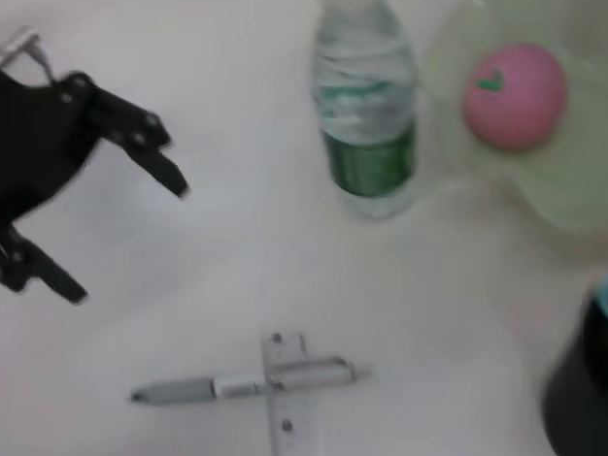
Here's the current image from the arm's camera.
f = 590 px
estimated depth of the surface at (568,318): 34.7cm
farther target (the surface at (530,244), the surface at (86,16)): The surface at (86,16)
distance camera to the surface at (175,14): 55.3cm
closest between the surface at (372,93) and the surface at (431,251): The surface at (372,93)
camera range to the surface at (550,301): 35.5cm
the surface at (372,93)–the surface at (530,244) distance: 14.9cm
